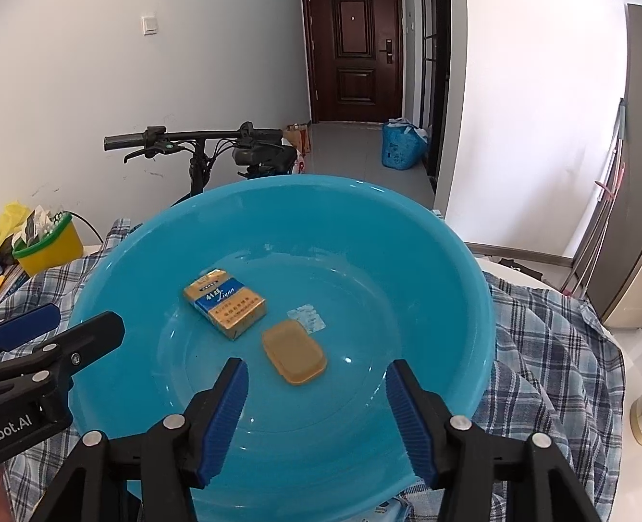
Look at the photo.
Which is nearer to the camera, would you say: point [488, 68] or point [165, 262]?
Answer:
The closer one is point [165, 262].
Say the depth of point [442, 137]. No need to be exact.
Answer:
It's about 203 centimetres away.
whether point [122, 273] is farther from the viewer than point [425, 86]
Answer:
Nope.
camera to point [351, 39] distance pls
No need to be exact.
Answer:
293 centimetres from the camera.
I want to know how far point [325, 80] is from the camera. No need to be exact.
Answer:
Estimated at 336 centimetres.
